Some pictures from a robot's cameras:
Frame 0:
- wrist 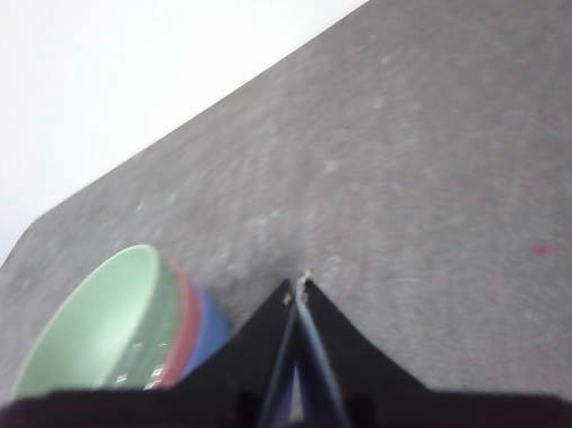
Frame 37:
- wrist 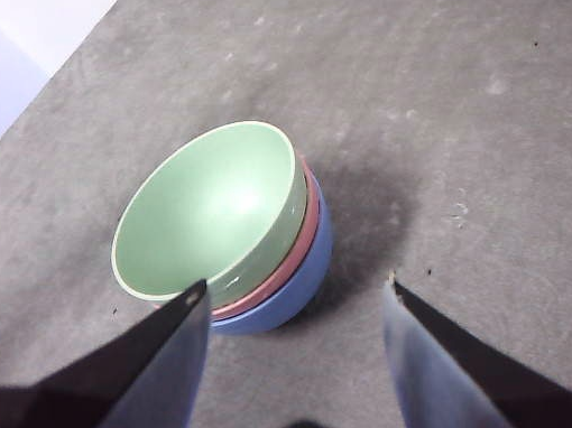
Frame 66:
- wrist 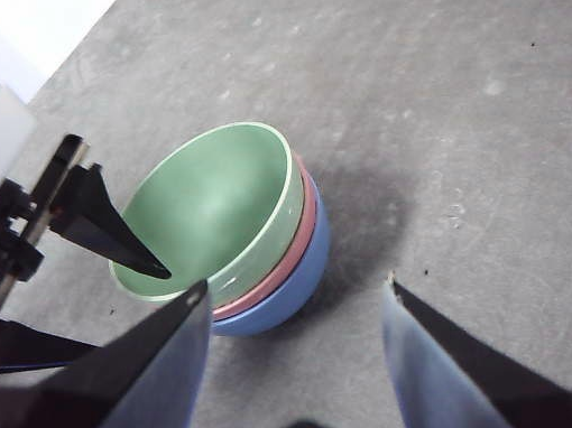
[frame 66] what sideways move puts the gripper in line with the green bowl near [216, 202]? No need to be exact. Should be 7 centimeters to the left.
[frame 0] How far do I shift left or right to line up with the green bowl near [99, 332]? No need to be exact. 17 centimeters to the left, approximately.
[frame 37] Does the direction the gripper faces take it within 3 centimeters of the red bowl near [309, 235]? no
